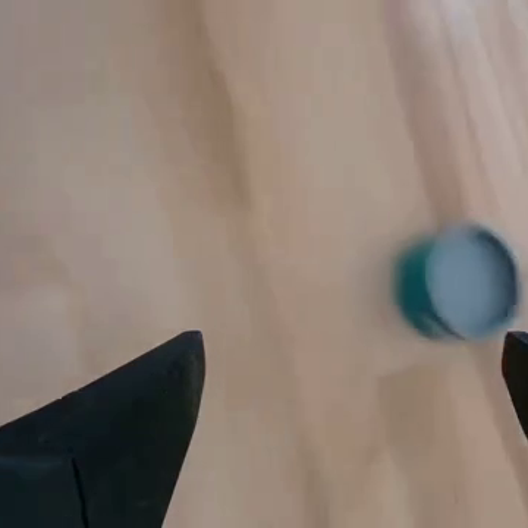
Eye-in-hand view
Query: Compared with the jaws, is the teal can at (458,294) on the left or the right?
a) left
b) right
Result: b
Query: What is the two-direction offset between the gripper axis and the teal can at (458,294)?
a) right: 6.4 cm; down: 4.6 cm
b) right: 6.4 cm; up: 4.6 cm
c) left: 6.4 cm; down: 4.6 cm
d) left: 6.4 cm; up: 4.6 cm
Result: a
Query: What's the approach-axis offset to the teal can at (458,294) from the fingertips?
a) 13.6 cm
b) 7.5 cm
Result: a
